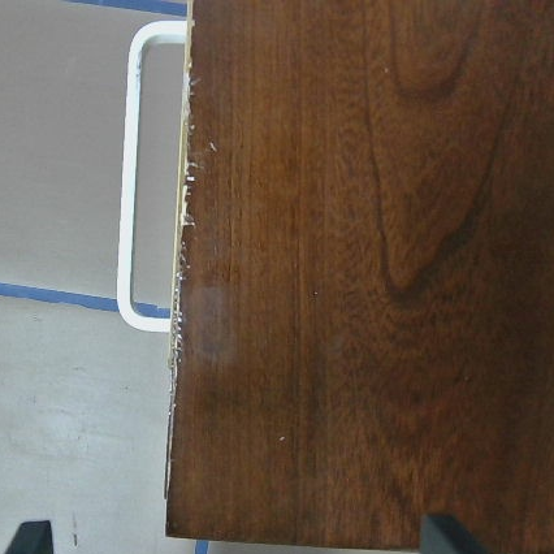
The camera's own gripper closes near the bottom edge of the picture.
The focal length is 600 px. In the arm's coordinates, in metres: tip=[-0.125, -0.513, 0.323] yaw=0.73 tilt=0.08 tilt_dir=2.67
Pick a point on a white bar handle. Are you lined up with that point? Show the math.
White bar handle: pixel (158, 33)
Where the gripper would land: (220, 432)
Gap right in the picture ≈ -0.030 m
Gap up in the picture ≈ 0.207 m
Picture right, in the arm's axes = (cos(yaw), sin(yaw)) = (cos(0.73), sin(0.73)) = (0.745, 0.667)
Picture up, in the arm's axes = (-sin(yaw), cos(yaw)) = (-0.667, 0.745)
Move = gap right × picture right + gap up × picture up = -0.030 × (0.745, 0.667) + 0.207 × (-0.667, 0.745) = (-0.160, 0.134) m
Goal = tip + move = (-0.125, -0.513) + (-0.160, 0.134) = (-0.285, -0.379) m
Length of the move = √((-0.160)² + 0.134²) = 0.209 m
Lined up (within 0.02 m)? 0.209 ≥ 0.02, so no
